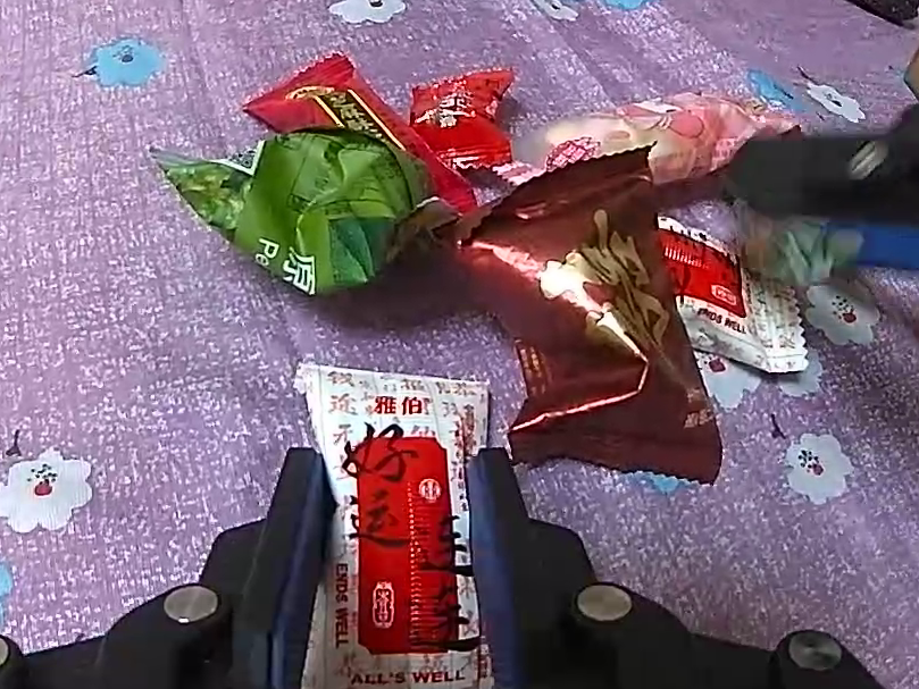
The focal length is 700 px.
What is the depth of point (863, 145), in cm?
10.5
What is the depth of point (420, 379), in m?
0.13
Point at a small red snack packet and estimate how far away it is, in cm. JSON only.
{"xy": [456, 115], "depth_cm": 17.9}
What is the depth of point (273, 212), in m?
0.14
